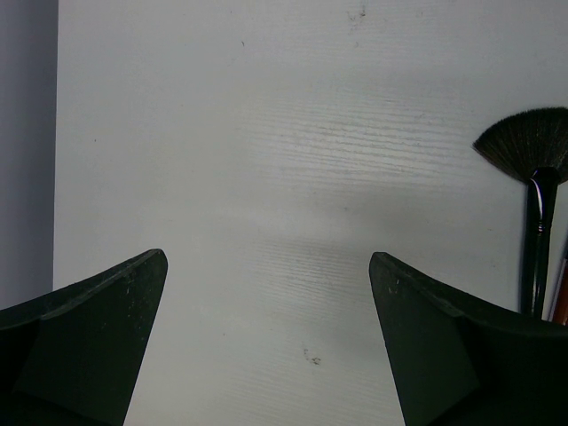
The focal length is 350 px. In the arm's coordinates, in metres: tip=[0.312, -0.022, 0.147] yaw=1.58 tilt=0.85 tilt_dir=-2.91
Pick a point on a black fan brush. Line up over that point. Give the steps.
Black fan brush: pixel (525, 145)
Where the gripper would land: (315, 230)
Gap right in the picture ≈ 0.142 m
Gap up in the picture ≈ 0.061 m
Picture right, in the arm's axes = (cos(yaw), sin(yaw)) = (cos(1.58), sin(1.58)) = (-0.009, 1.000)
Picture up, in the arm's axes = (-sin(yaw), cos(yaw)) = (-1.000, -0.009)
Move = gap right · picture right + gap up · picture up = 0.142 · (-0.009, 1.000) + 0.061 · (-1.000, -0.009) = (-0.062, 0.141) m
Target = tip + move = (0.312, -0.022) + (-0.062, 0.141) = (0.250, 0.119) m
Length of the move = √((-0.062)² + 0.141²) = 0.154 m
Lined up before the move (within 0.02 m)? 0.154 ≥ 0.02, so no
